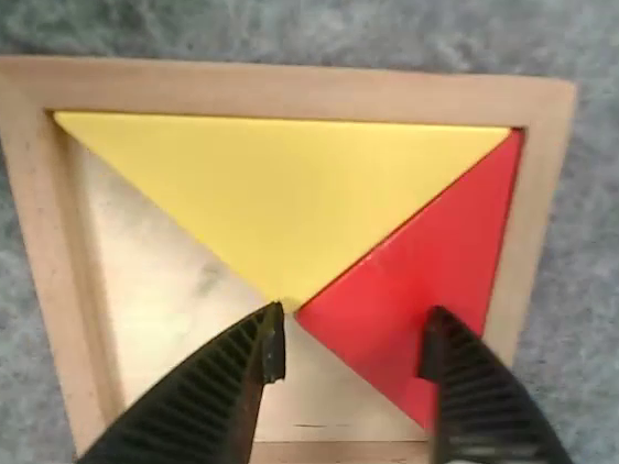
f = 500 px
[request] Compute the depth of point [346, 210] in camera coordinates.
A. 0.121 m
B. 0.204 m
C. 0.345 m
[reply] A
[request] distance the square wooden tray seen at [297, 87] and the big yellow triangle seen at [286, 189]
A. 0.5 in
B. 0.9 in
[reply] B
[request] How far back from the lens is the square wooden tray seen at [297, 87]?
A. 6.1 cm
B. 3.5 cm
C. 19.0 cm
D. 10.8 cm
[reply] D
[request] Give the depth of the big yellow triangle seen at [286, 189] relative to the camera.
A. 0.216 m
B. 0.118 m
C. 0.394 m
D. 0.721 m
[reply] B
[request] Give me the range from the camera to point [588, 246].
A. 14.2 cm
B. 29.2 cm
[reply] A
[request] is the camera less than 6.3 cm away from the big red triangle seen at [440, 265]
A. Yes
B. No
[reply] B
